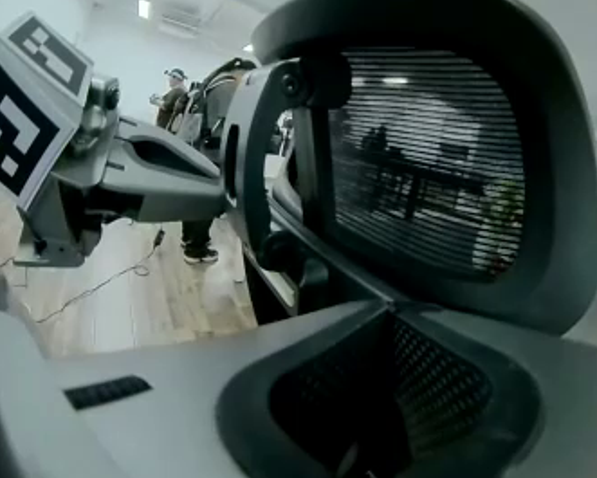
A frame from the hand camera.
How far is the spot at x=590, y=98 to the spot at x=231, y=318?
[1] 1053 cm
[2] 551 cm
2
is the camera less than 400 cm away from the spot at x=235, y=244
[1] Yes
[2] No
1
which is nearer, the spot at x=208, y=334 or the spot at x=222, y=202
[1] the spot at x=222, y=202
[2] the spot at x=208, y=334
1
How far from the camera would you say the spot at x=323, y=91 is?
[1] 7 cm
[2] 13 cm
2
Please report the distance between the lens and the spot at x=590, y=98.
[1] 223 cm
[2] 1338 cm
[3] 405 cm
[4] 736 cm
1
What is the distance between the camera and the spot at x=266, y=119?
[1] 7 cm
[2] 4 cm
[3] 14 cm
3
